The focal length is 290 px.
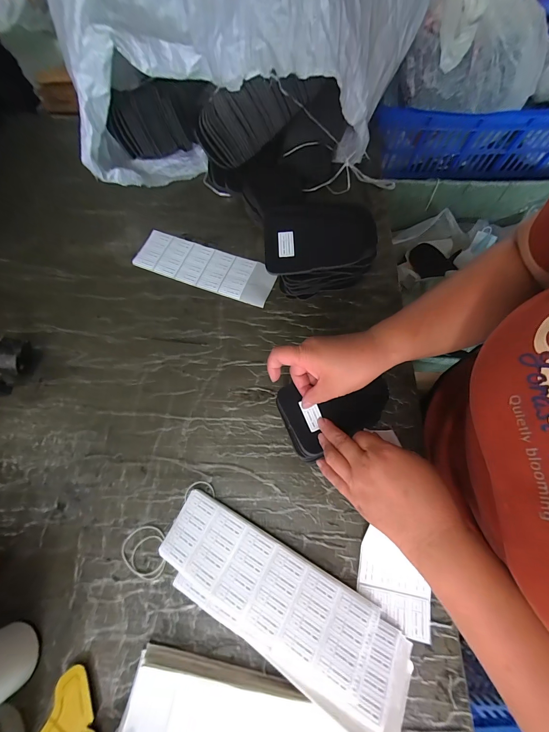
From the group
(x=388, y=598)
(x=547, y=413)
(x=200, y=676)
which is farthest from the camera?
(x=388, y=598)

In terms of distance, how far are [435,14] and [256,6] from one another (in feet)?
1.266

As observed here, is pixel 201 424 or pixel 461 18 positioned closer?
pixel 201 424

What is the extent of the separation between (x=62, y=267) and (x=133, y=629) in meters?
0.548

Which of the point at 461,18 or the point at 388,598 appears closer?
the point at 388,598

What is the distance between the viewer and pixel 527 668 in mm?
199

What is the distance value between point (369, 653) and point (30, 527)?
0.436m

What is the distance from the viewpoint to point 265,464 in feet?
1.331

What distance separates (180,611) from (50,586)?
0.163 m

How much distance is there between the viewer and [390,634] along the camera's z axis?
330 millimetres

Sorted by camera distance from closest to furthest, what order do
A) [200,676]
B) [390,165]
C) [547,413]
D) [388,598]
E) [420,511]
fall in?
[547,413]
[420,511]
[200,676]
[388,598]
[390,165]

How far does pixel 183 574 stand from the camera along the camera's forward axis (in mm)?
349

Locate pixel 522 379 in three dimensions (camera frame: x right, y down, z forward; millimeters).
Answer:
(168, 9, 198)

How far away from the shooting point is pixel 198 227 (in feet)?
1.807

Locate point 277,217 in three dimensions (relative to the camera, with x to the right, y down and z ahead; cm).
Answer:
(0.4, -20.7, 40.7)

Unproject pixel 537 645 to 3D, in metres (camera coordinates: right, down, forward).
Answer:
(0.179, 0.191, 0.199)

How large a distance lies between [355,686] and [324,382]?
0.314 meters

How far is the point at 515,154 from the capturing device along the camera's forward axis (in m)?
0.733

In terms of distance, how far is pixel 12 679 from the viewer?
0.994 feet

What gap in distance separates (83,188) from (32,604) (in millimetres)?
665

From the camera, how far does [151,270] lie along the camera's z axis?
518mm

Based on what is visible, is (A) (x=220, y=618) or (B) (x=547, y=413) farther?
(A) (x=220, y=618)

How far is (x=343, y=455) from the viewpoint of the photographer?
31.2 cm
